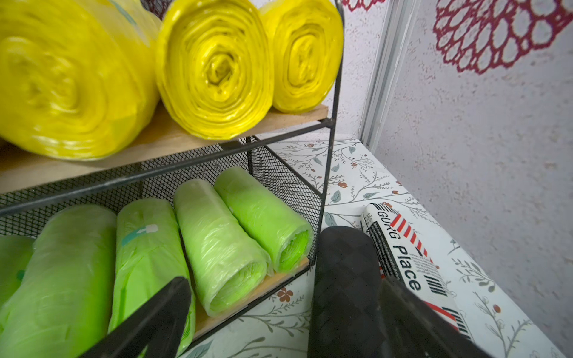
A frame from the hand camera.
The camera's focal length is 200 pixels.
Work out which of the striped printed box @ (409, 254) and the yellow rolls @ (213, 68) is closer to the camera.
[A] the striped printed box
[B] the yellow rolls
Answer:
B
Work out which of the board @ (155, 146) and the spot at (148, 234) is closer to the camera.
[A] the board @ (155, 146)
[B] the spot at (148, 234)
Answer:
A
Work out which of the spot at (499, 258) and the spot at (173, 247) is closer to the camera.
[A] the spot at (499, 258)
[B] the spot at (173, 247)
Answer:
B
Work out which of the spot at (463, 144) and the green rolls @ (223, 245) is closer to the camera.
[A] the spot at (463, 144)
[B] the green rolls @ (223, 245)
Answer:
B
Work out which of the spot at (100, 234) and the spot at (520, 159) is closer to the camera.
[A] the spot at (520, 159)
[B] the spot at (100, 234)
Answer:
B
